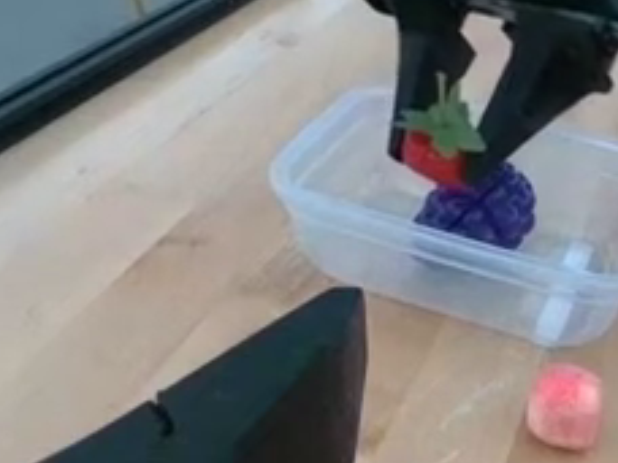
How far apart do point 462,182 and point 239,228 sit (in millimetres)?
126

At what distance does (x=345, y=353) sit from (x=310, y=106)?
0.459 m

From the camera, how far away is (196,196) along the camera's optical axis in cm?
46.5

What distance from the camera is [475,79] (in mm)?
595

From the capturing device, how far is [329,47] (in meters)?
0.620

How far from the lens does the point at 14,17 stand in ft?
9.150

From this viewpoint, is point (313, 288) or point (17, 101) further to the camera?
point (17, 101)

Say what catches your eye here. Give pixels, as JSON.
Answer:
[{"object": "clear tupperware", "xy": [472, 215]}]

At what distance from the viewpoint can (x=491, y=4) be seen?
37.3cm

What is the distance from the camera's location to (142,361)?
1.208 ft

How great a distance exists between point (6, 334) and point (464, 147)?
0.196 meters

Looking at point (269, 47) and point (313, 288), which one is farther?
point (269, 47)

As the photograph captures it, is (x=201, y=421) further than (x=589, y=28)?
No

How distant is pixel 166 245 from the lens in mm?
432

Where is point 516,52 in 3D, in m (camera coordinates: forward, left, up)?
(0.344, -0.084, 0.072)

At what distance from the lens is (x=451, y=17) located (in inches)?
15.22

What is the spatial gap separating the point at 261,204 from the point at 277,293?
0.071m

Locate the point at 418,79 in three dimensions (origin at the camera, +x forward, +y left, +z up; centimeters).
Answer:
(37.9, -4.8, 6.6)
